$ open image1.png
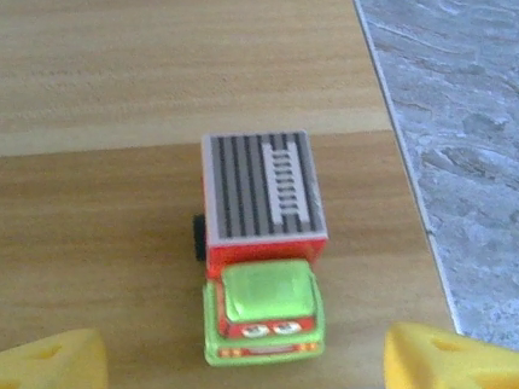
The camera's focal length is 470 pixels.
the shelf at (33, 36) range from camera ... 17.0 centimeters
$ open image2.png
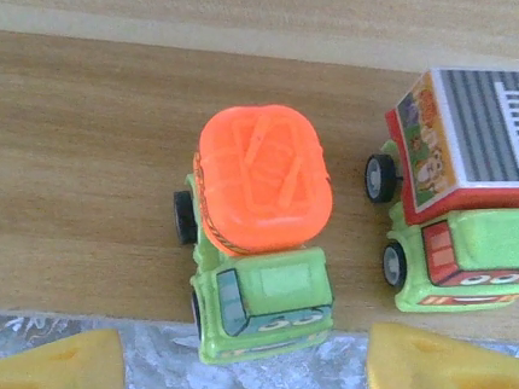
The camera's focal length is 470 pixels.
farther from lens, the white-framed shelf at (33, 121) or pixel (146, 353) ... Pixel (146, 353)
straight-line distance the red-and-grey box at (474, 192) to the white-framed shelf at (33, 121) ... 10.9 centimeters
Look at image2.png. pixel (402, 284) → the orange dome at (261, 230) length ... 4.6 centimeters
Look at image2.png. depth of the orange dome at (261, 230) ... 8.7 centimeters
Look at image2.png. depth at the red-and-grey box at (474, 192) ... 9.5 centimeters
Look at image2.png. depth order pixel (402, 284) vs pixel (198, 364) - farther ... Pixel (198, 364)
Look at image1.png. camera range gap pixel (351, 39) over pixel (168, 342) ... 5.4 centimeters
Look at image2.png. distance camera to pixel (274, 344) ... 10.1 centimeters
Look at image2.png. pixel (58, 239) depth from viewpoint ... 11.4 centimeters
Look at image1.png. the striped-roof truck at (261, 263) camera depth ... 10.7 centimeters
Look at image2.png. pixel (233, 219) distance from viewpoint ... 8.7 centimeters
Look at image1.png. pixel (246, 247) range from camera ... 10.3 centimeters
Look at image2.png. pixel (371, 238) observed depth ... 12.4 centimeters
